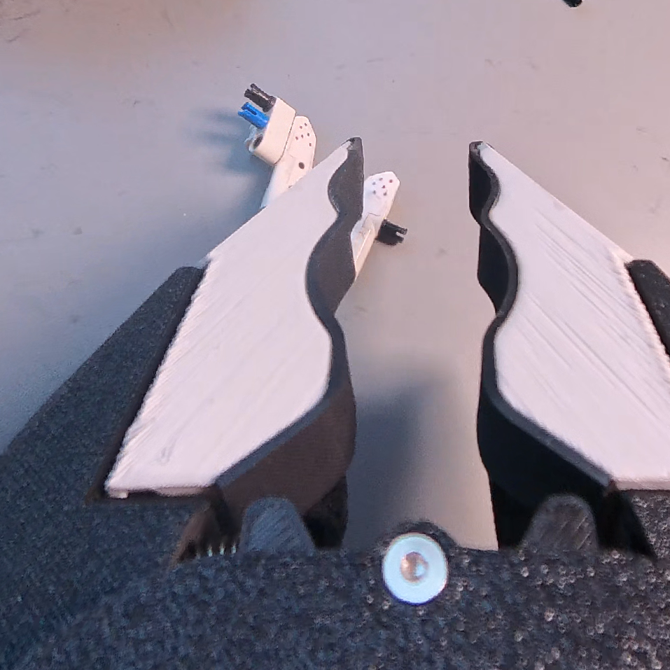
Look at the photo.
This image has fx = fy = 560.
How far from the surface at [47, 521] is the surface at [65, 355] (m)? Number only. 0.111
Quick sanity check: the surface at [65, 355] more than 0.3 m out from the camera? no
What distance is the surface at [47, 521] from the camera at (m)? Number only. 0.070
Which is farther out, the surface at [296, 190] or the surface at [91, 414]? surface at [296, 190]
